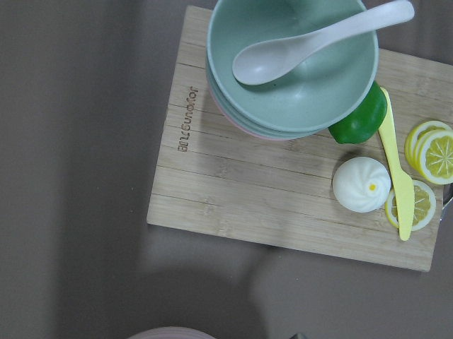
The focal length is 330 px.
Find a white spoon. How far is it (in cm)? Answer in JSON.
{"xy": [263, 61], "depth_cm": 28.8}
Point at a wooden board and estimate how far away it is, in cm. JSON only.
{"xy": [238, 185], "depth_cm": 35.8}
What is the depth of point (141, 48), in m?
0.361
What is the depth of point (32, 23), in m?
0.351
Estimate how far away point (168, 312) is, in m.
0.373
